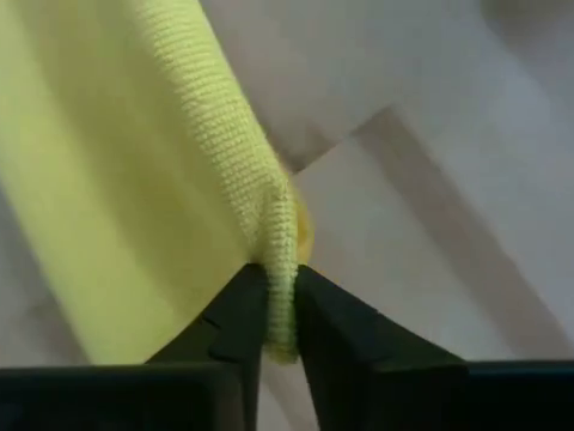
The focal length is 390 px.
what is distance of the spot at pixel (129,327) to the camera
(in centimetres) approx. 13.4 cm
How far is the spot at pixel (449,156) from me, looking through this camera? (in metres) approx. 0.148 m
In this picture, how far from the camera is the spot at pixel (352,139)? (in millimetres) approx. 145 mm
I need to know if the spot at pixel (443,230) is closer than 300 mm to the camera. yep
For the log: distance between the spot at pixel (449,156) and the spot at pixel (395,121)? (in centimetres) approx. 2.3 cm
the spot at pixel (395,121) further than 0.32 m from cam nope
